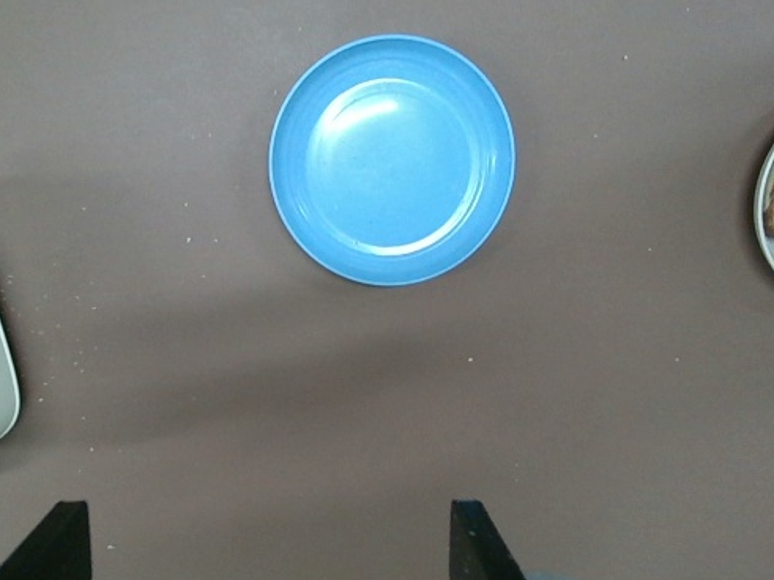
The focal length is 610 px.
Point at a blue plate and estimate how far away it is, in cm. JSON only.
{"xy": [394, 148], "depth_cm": 50.1}
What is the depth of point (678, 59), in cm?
50.2
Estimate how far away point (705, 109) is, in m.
0.510
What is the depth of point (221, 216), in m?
0.515
